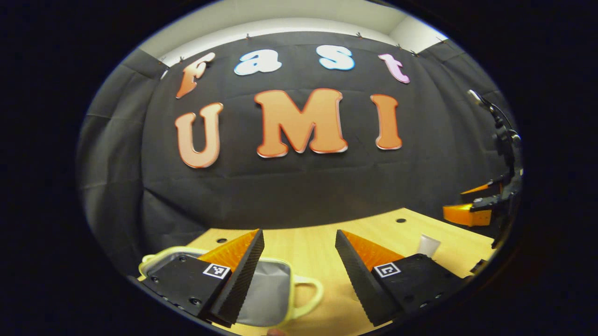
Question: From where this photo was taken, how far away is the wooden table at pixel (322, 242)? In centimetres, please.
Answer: I'd say 56.2 centimetres.

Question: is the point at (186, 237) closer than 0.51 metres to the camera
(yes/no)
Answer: no

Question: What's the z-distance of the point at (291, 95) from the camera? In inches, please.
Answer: Its depth is about 23.1 inches.

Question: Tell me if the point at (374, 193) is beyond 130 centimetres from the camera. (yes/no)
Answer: no

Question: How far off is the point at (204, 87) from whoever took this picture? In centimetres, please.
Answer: Roughly 56.4 centimetres.

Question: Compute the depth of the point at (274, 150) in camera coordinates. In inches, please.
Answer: 24.8 inches.

